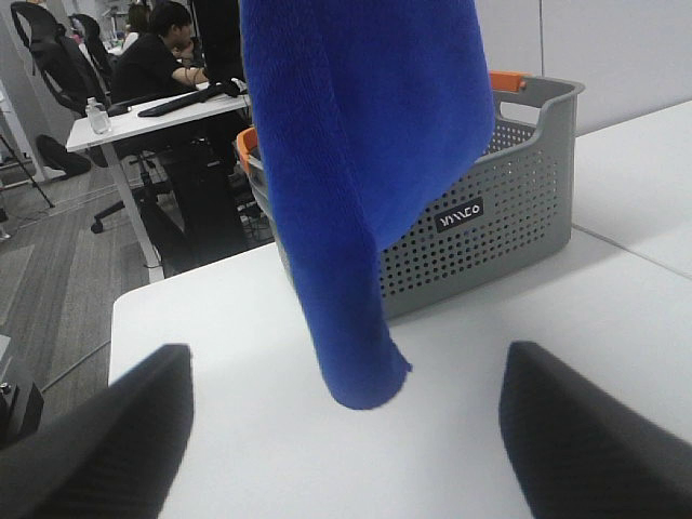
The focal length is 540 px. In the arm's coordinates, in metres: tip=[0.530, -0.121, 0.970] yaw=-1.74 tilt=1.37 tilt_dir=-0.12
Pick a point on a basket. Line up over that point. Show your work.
Basket: pixel (509, 216)
Going straight down, the gripper lands: below the image
Gap right in the image: about 0.122 m
Gap up in the image: about 0.351 m
Image right, in the arm's axes = (cos(yaw), sin(yaw)) = (cos(-1.74), sin(-1.74)) = (-0.168, -0.986)
Image up, in the arm's axes = (-sin(yaw), cos(yaw)) = (0.986, -0.168)
Move = gap right * image right + gap up * image up = 0.122 * (-0.168, -0.986) + 0.351 * (0.986, -0.168) = (0.326, -0.179) m
New position = tip + move = (0.530, -0.121) + (0.326, -0.179) = (0.856, -0.300) m
Distance to move = sqrt(0.326^2 + (-0.179)^2) = 0.372 m
Already lined up (within 0.02 m)? 0.372 >= 0.02, so no
